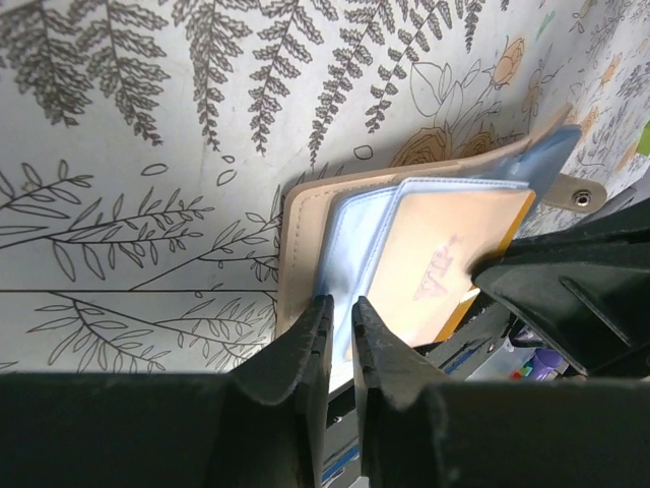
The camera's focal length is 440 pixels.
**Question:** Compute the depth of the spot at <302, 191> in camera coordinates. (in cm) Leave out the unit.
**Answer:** 11.5

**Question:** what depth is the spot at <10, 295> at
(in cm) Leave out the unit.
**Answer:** 8.0

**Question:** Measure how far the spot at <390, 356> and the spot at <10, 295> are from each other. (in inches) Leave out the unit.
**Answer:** 2.8

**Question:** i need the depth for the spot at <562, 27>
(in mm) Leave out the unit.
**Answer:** 175

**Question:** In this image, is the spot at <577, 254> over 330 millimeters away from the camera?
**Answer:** No.

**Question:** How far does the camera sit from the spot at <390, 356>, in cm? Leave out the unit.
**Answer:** 9.0

